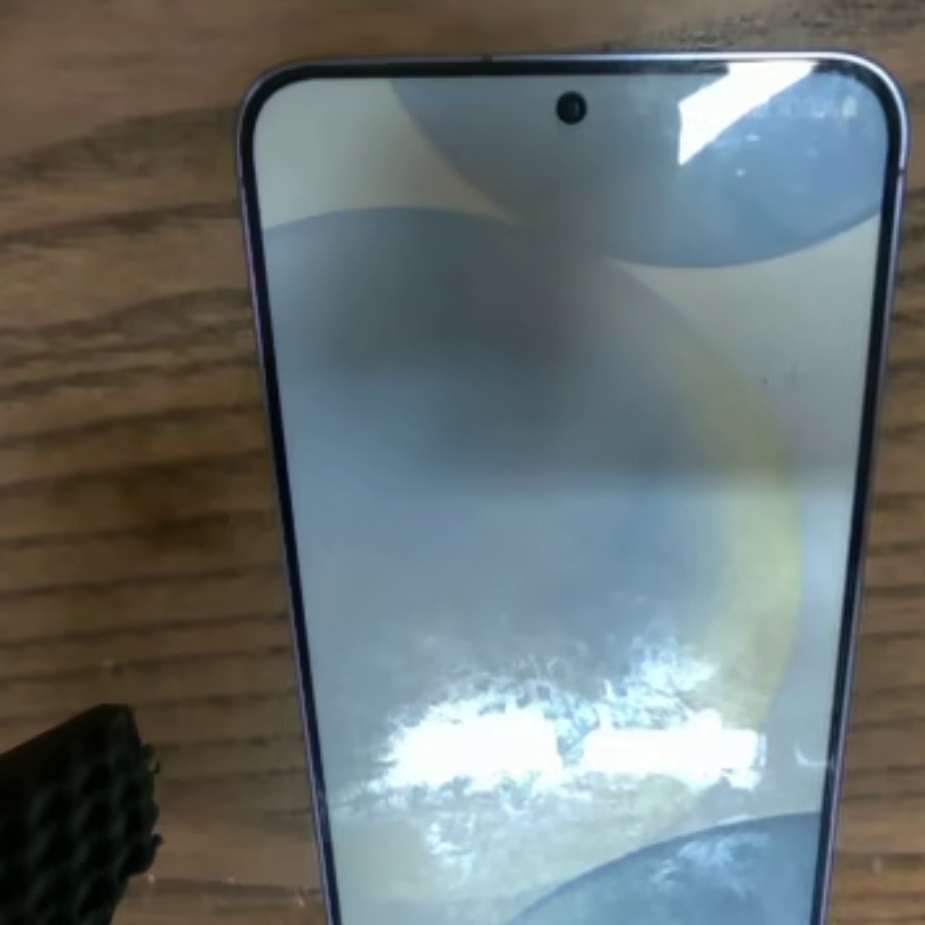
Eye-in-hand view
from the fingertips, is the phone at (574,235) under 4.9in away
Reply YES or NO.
YES
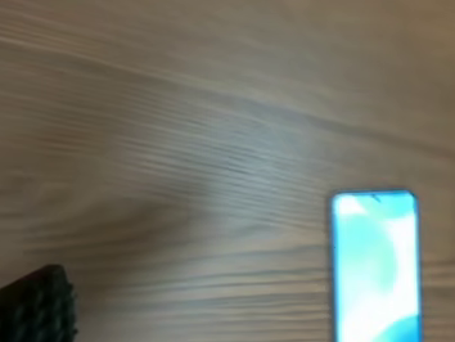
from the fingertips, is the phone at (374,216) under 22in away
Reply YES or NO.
YES
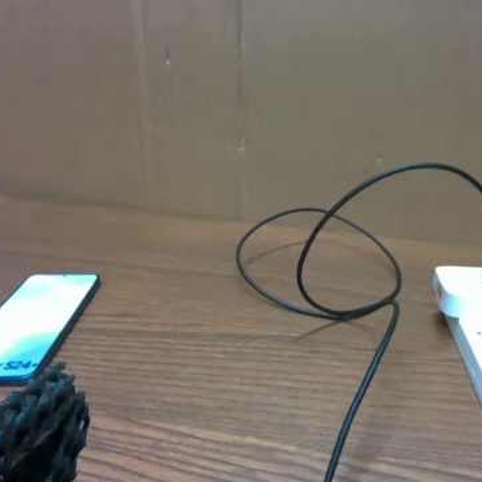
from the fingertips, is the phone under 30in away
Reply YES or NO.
YES
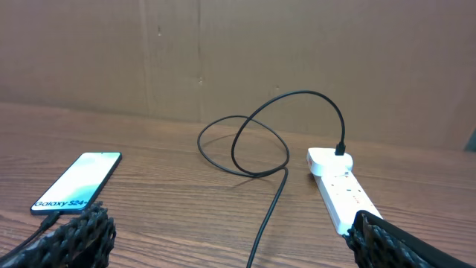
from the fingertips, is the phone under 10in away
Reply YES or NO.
NO
